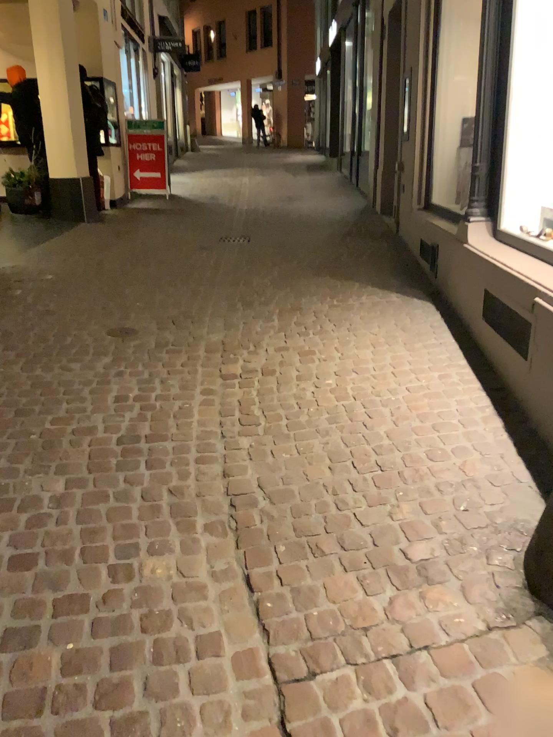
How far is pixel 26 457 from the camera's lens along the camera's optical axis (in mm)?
2451

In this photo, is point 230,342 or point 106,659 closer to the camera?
point 106,659

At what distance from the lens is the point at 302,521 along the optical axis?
2.10m

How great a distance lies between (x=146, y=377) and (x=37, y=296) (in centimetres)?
182

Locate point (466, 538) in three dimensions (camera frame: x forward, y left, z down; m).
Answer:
(1.96, -0.62, 0.57)

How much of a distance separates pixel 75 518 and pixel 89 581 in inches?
13.0

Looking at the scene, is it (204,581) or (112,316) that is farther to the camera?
(112,316)

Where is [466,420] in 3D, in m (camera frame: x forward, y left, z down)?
(2.67, -0.84, 0.26)

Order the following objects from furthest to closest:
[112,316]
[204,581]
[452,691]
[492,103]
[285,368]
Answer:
[112,316] → [492,103] → [285,368] → [204,581] → [452,691]

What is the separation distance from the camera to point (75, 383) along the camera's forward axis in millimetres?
3129

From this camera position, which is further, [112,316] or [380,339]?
[112,316]

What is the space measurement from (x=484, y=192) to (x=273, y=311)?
156 cm

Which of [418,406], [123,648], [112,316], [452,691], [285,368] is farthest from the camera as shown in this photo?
[112,316]

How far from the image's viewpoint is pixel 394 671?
153 cm

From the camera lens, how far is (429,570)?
1849 millimetres

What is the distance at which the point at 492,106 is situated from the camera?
3.57 meters

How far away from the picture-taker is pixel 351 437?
2.61 m

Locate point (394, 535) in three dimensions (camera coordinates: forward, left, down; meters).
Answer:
(2.00, -0.39, 0.58)

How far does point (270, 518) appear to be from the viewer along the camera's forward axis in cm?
213

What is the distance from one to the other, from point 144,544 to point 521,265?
2.12 m

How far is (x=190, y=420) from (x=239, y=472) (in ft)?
1.60

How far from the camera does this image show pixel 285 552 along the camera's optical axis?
1.96 m

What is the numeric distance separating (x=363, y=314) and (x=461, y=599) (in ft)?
8.54
